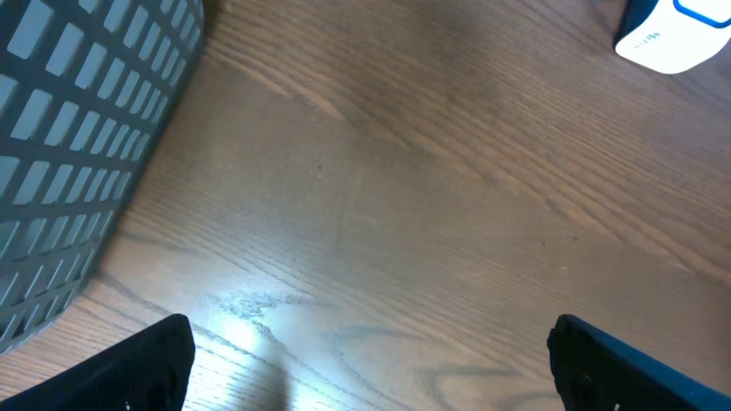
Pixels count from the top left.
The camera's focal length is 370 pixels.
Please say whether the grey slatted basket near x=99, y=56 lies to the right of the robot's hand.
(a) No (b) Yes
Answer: (a) No
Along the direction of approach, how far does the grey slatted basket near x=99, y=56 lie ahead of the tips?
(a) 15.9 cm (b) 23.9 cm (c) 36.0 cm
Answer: (a) 15.9 cm
